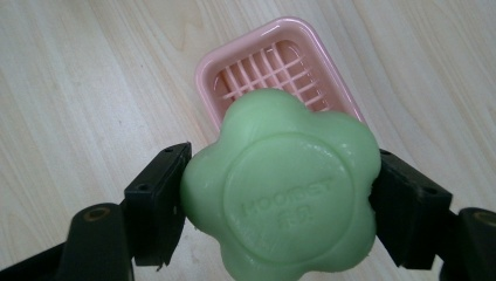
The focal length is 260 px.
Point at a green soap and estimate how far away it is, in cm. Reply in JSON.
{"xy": [276, 184], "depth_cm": 6.9}
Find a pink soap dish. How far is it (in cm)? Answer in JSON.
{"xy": [276, 57], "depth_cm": 17.1}
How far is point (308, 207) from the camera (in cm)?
7.0
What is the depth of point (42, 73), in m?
0.194
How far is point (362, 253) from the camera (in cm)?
7.5
